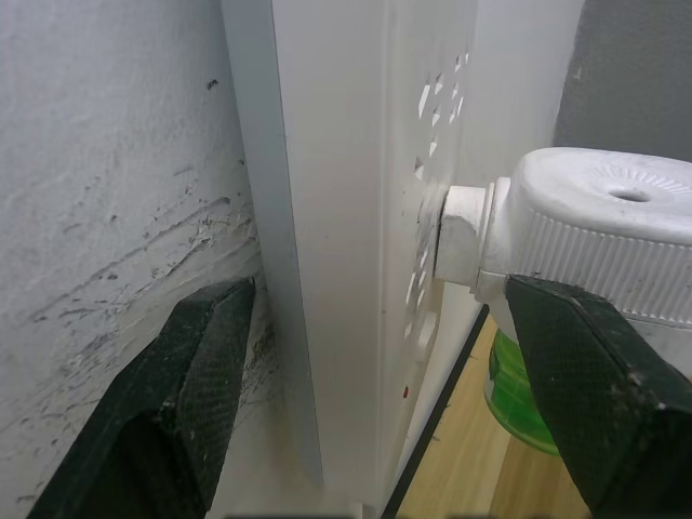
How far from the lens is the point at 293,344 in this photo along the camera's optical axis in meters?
0.104

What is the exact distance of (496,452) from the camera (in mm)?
320

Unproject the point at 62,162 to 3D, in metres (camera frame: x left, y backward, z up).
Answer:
(0.042, -0.064, 0.014)

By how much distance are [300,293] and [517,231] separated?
2.19 inches

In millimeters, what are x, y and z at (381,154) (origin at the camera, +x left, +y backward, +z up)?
(-7, -73, 17)

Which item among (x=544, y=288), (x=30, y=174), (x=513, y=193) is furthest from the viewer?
(x=513, y=193)

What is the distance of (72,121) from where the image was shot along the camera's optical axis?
0.209 feet

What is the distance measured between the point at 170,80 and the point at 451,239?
0.266 feet

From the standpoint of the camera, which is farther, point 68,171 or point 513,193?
point 513,193

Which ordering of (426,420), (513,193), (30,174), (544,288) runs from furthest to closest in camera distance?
(426,420) → (513,193) → (544,288) → (30,174)

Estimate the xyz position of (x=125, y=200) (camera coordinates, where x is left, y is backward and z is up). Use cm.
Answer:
(3.8, -7.5, 1.0)

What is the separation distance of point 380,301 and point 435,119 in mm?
45

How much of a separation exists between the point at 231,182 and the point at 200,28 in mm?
30

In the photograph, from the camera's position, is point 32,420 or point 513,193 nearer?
point 32,420

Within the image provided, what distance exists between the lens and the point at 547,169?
114 mm

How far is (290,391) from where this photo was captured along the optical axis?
114 mm

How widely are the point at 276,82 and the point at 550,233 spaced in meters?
0.068

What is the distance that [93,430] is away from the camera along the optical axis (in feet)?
0.187

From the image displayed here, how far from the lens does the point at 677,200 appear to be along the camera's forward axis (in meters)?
0.099

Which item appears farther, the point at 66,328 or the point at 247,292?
the point at 247,292

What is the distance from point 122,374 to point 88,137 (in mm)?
37

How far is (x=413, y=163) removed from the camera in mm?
90

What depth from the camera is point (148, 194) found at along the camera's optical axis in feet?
0.254
